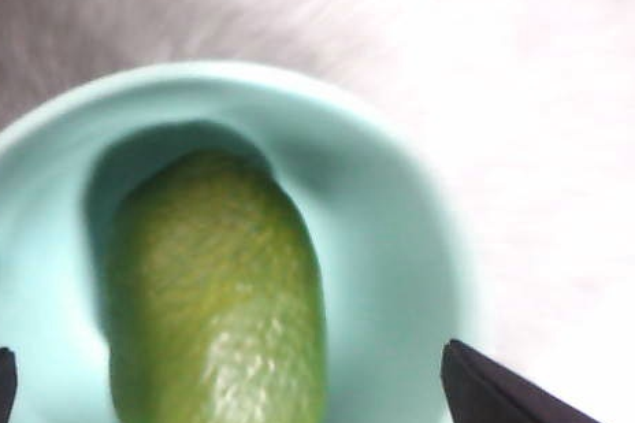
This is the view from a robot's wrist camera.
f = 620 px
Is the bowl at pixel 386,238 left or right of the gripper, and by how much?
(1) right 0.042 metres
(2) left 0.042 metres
(1)
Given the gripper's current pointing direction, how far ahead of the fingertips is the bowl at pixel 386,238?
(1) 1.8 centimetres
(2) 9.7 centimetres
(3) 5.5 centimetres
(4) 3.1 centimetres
(3)
